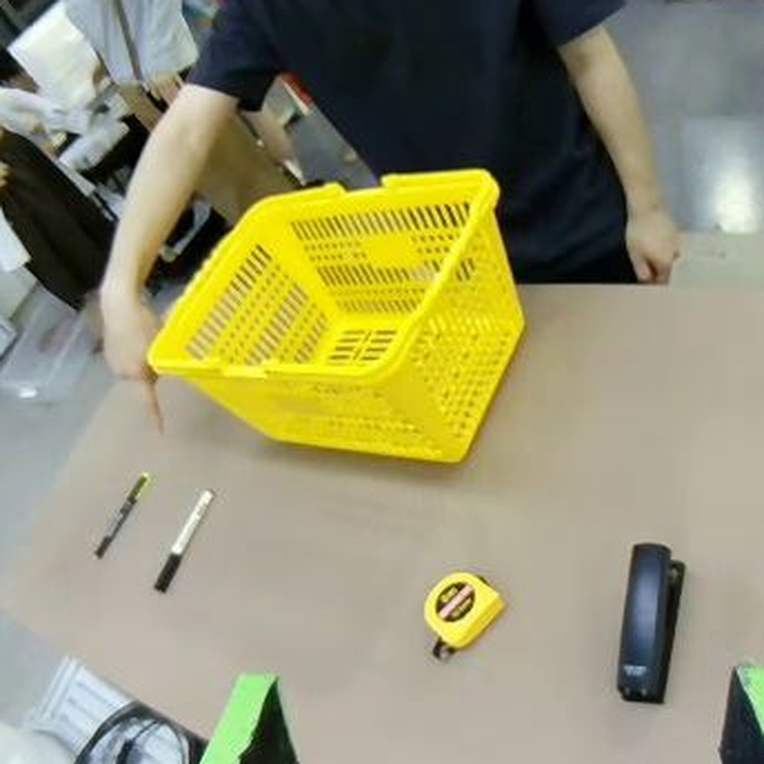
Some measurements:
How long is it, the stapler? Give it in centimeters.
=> 12.0 centimetres
